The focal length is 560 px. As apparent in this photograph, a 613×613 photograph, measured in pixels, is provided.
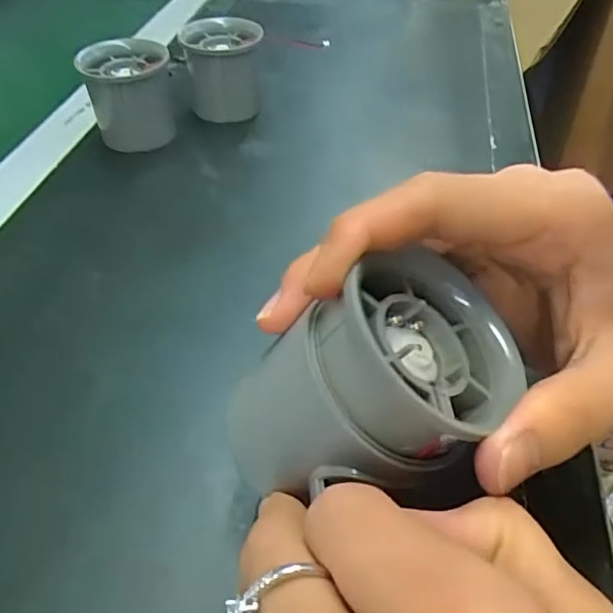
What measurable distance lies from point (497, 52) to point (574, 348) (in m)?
0.40

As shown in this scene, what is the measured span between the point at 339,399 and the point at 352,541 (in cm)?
3.8

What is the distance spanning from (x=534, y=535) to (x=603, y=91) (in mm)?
441

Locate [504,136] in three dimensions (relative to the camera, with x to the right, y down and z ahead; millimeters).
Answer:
(133, -115, 375)

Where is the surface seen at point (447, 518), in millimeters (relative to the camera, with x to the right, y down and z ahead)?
(30, 46, 120)

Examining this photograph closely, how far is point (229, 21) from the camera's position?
0.39 m

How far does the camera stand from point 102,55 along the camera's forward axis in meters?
0.35

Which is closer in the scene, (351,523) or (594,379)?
(351,523)

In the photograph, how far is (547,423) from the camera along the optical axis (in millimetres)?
125

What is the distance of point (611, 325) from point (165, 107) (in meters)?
0.30

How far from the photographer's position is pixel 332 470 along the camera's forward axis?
14.0cm

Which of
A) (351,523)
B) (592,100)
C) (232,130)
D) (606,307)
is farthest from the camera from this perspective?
(592,100)

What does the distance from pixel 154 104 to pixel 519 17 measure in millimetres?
610

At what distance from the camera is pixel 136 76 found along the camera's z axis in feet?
1.07

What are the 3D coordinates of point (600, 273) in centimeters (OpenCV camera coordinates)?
(7.5, -0.8, 14.1)

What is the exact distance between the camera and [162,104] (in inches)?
13.87

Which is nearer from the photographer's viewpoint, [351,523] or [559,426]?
[351,523]

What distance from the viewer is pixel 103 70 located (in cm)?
33.9

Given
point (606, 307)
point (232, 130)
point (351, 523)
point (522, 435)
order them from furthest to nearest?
point (232, 130) → point (606, 307) → point (522, 435) → point (351, 523)

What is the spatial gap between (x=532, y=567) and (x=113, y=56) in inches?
14.34

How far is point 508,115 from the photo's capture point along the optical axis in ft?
1.28

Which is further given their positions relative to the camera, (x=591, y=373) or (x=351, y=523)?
(x=591, y=373)

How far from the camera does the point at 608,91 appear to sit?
1.469ft
